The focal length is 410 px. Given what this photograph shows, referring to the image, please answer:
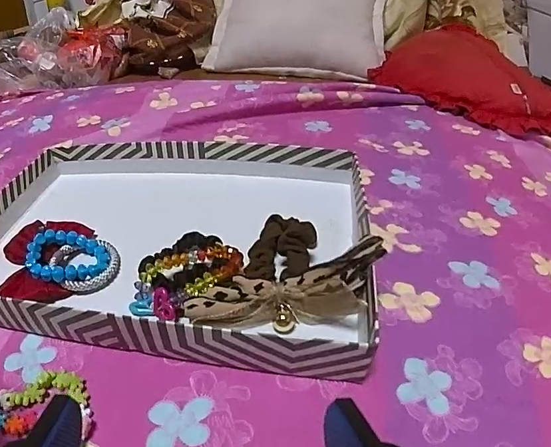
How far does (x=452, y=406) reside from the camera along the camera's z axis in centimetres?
20.1

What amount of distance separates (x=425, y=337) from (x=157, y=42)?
850mm

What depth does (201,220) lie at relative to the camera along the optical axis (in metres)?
0.34

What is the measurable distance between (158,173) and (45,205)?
4.69 inches

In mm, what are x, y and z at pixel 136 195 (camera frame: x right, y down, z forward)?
(-128, -28, 366)

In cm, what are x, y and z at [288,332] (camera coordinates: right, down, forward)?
(0.9, 6.5, 23.9)

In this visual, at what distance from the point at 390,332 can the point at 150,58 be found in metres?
0.84

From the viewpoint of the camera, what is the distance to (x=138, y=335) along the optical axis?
210mm

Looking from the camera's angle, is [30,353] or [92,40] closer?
[30,353]

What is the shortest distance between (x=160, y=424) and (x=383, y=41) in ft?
3.00

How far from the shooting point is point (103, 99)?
64.7 cm

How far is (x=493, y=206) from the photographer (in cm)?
38.0

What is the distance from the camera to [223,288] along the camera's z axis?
243 mm

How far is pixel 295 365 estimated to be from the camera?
0.21 meters

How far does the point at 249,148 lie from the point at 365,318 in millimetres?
210

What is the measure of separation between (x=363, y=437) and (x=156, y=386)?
0.15 meters

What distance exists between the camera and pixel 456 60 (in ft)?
2.17

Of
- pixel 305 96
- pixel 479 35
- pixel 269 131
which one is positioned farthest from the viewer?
pixel 479 35

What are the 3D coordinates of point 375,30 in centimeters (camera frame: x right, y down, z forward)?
(24.6, -45.0, 85.5)

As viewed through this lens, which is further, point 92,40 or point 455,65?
point 92,40

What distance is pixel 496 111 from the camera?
57.9cm

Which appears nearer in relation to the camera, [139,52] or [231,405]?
[231,405]

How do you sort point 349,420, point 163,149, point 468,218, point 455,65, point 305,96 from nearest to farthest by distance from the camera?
point 349,420, point 468,218, point 163,149, point 305,96, point 455,65
